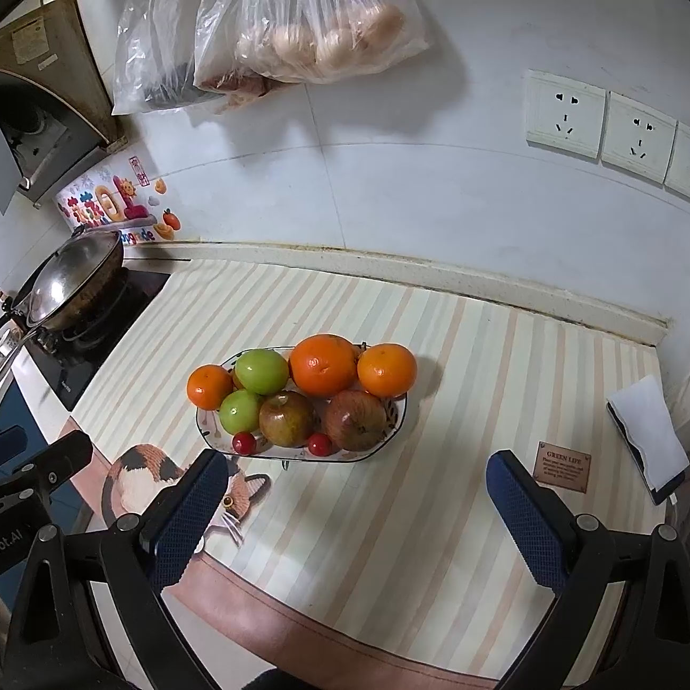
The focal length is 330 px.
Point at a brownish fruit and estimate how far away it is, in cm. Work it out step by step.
Pixel: (353, 417)
Edge pixels: (323, 416), (385, 425)
Size in pixels = sqrt((385 - 323)^2 + (425 - 416)^2) = 63 px
True size: about 6.6 cm
Depth = focal length * true size / size in pixels = 330 * 6.6 / 63 = 34.6 cm
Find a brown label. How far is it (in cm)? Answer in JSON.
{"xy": [563, 468], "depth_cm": 31.0}
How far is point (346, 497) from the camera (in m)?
0.341
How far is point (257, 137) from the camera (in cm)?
39.5
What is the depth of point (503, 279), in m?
0.440
